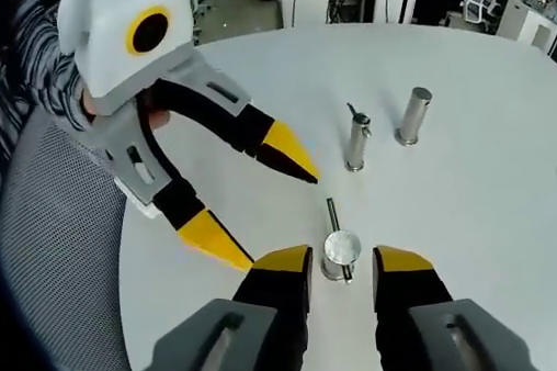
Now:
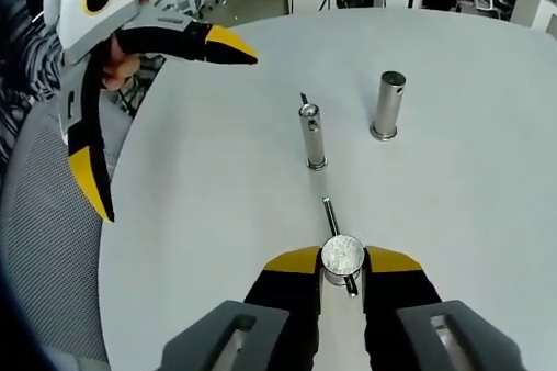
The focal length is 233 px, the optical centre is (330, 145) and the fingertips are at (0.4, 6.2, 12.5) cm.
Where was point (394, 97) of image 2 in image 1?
[422, 109]
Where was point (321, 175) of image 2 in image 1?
[357, 176]
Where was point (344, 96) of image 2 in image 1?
[367, 104]
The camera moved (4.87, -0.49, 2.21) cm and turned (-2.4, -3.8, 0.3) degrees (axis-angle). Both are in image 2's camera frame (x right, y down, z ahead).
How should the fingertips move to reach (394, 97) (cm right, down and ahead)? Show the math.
Match in image 1: (422, 109)
Lens distortion: too large to triangulate
Depth: about 17.5 cm
Right of the camera: about 5.0 cm
Down from the camera: about -3.8 cm
Offset = (right, down, depth) - fingertips = (5.0, -3.8, 17.5) - (0.4, 6.2, 12.5) = (4.6, -10.0, 5.0) cm
Between the fingers? no
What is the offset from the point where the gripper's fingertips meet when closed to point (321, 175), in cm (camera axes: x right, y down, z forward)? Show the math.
Match in image 1: (357, 176)
Lens distortion: small
Without the rotation = (357, 176) rotated by (2.4, 3.8, -0.3) degrees = (373, 166)
Shift in x = 373 - 321 = 52 px
Pixels from centre = 373 - 330 = 43 px
Depth = (focal length * move right - pixels from centre * move ahead) / shift = (233 * 4.87 - 43 * 2.21) / 52 = (1134.71 - 95.03) / 52 = 1039.68 / 52 = 20.0 cm
Right of the camera = (x - centre x) * depth / focal length = (321 - 330) * 20.0 / 233 = -0.8 cm
Down from the camera = (y - centre y) * depth / focal length = (175 - 145) * 20.0 / 233 = 2.6 cm
Offset = (right, down, depth) - fingertips = (-0.8, 2.6, 20.0) - (0.4, 6.2, 12.5) = (-1.2, -3.6, 7.5) cm
Between the fingers? no
